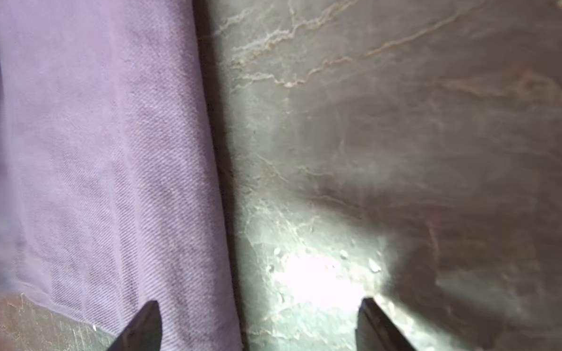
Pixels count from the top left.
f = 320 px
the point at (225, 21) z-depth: 12.2 centimetres
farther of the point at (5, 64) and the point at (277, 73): the point at (5, 64)
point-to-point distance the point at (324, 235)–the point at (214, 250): 4.6 centimetres
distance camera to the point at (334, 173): 11.2 centimetres
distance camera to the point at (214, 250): 13.3 centimetres
